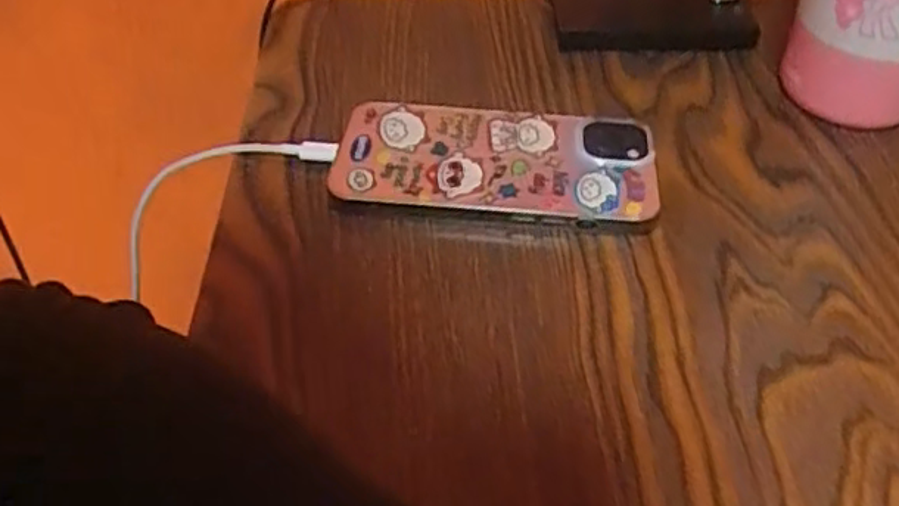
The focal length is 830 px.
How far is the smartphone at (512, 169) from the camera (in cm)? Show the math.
Opposite edges: (334, 154), (658, 178)
True size across the line of sight ≈ 14.2 cm
Size in pixels = √((658 - 334)² + (178 - 154)²) = 325 px
Distance from the camera = focal length × true size / size in pixels = 830 × 14.2 / 325 = 36.3 cm
